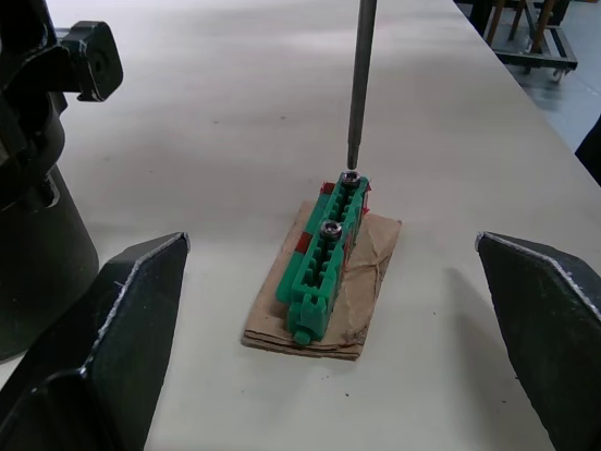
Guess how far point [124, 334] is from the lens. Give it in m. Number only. 0.064
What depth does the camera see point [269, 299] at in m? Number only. 0.106
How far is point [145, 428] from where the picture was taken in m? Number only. 0.074
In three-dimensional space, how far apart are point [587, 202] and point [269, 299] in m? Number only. 0.107
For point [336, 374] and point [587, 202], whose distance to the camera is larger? point [587, 202]
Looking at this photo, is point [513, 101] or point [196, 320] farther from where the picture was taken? point [513, 101]
